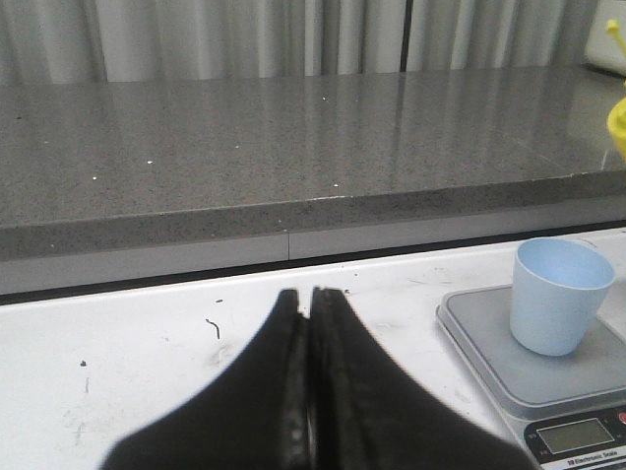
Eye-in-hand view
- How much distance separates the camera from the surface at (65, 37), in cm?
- 99.9 cm
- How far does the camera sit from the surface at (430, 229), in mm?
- 628 mm
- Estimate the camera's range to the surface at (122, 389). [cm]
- 44.2 cm
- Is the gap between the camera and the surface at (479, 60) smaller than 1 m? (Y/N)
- N
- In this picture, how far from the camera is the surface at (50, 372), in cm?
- 45.9 cm
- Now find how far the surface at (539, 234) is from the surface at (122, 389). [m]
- 0.558 m
